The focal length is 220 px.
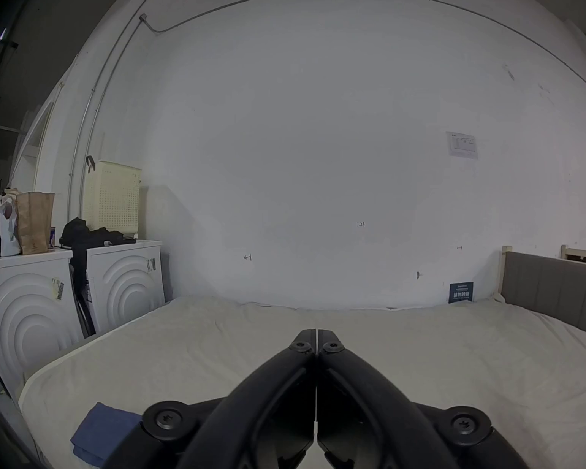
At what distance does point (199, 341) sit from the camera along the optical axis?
0.706 m

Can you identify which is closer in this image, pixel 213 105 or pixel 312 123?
pixel 312 123

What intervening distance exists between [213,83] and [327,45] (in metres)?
0.851

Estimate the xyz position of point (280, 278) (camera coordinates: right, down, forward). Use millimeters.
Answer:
(-74, 247, 1204)

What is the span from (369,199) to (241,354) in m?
0.951

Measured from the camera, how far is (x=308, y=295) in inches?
46.18

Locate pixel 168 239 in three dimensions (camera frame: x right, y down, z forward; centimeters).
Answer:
(-87.3, 3.5, 137.3)

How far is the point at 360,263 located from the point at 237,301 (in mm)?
764

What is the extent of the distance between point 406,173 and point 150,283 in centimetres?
163.1

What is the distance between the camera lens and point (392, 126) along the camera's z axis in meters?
1.055

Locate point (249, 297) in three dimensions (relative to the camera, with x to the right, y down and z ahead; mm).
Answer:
(-267, 373, 1246)

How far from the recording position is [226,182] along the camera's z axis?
4.148 ft

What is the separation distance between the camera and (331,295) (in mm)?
1147

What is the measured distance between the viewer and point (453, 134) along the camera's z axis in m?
0.975

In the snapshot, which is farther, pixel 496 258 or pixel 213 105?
pixel 213 105

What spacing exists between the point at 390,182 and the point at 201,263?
123.4 cm

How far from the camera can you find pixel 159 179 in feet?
4.539

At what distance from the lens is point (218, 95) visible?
4.159 feet

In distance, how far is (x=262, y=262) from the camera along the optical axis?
1.225 meters

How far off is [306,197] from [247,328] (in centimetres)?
73.2

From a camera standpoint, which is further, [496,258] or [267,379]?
[496,258]
